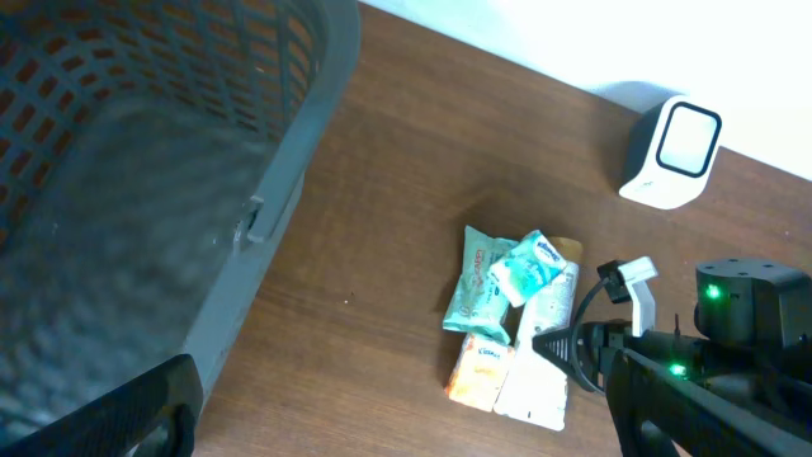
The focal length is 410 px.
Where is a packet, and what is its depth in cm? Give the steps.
Location: (477, 306)
Edges: (476, 333), (498, 239)
Span in pixels = √((498 − 476)² + (333 − 239)²) = 97 px
Actual span ≈ 11.6 cm
Distance from the camera = focal length × actual span ÷ span in pixels = 410 × 11.6 ÷ 97 = 49.0 cm
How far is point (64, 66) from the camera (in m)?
0.384
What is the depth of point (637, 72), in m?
0.540
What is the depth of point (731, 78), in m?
0.504
